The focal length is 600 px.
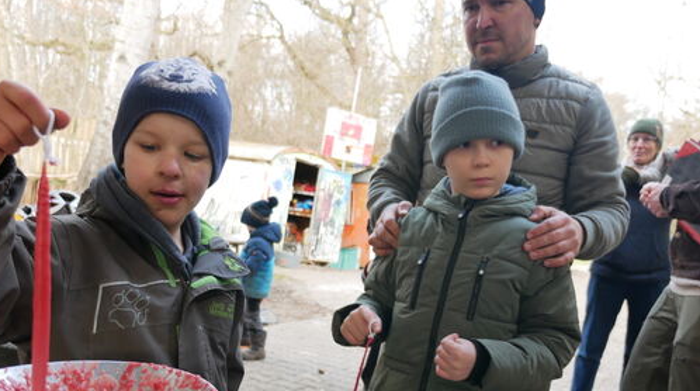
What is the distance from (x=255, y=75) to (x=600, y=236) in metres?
25.5

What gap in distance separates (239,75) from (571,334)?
25.4m

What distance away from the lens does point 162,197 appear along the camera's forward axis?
60.3 inches

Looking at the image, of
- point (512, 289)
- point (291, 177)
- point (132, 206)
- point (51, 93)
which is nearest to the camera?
point (132, 206)

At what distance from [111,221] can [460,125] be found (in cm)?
111

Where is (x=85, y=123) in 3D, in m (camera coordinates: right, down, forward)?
(-8.45, -2.31, 19.24)

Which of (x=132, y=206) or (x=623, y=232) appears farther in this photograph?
(x=623, y=232)

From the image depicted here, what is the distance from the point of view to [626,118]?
34849 millimetres

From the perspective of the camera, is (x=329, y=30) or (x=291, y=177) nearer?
(x=291, y=177)

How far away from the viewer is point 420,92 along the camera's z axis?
266 cm

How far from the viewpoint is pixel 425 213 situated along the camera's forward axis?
211 cm

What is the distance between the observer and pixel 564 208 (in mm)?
2380

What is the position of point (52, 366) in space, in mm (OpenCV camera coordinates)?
(-532, 306, 1075)

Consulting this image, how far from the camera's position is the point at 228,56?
12097 mm

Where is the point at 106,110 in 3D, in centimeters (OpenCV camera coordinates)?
(-362, -126, 894)

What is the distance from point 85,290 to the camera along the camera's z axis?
145 cm

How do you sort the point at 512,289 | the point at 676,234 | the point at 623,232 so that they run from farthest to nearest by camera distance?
the point at 676,234 → the point at 623,232 → the point at 512,289

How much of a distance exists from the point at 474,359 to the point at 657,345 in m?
1.76

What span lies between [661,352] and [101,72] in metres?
20.8

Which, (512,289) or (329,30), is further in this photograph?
(329,30)

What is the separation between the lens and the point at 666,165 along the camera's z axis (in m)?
4.58

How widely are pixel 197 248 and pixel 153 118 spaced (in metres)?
0.42

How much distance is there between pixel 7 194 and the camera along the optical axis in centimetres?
109
